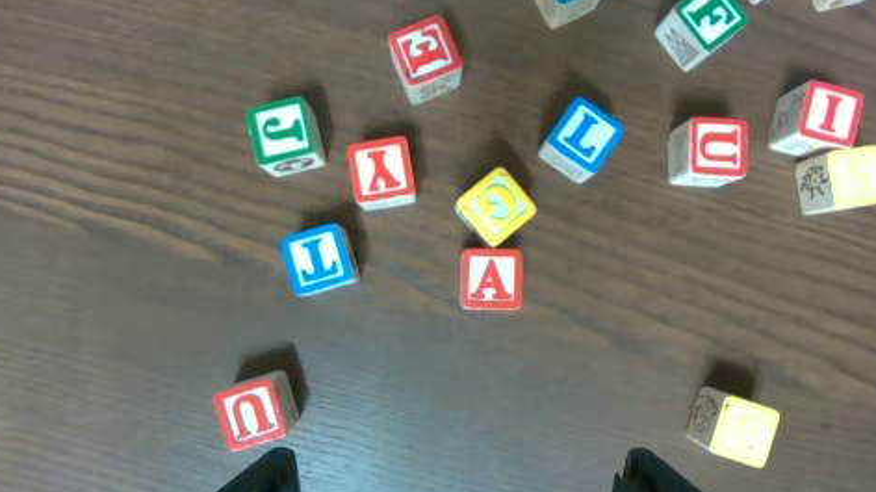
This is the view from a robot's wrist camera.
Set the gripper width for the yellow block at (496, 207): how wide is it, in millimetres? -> 31mm
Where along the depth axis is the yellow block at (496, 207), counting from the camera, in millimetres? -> 304mm
